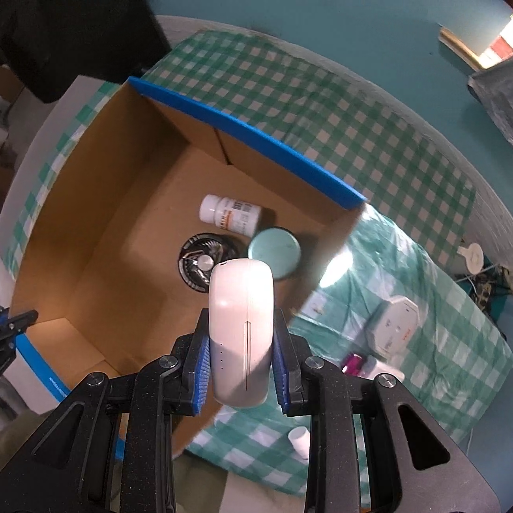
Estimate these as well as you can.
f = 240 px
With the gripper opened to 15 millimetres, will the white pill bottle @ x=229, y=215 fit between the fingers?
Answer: no
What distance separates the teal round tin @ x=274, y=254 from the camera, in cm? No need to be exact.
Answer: 19 centimetres
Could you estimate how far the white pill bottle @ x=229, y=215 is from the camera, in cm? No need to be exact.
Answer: 23 centimetres
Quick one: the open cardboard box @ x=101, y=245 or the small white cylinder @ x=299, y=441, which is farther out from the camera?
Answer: the open cardboard box
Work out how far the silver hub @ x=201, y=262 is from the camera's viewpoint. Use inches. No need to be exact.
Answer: 9 inches
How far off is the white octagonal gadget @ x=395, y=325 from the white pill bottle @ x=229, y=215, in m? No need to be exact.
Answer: 0.21 metres
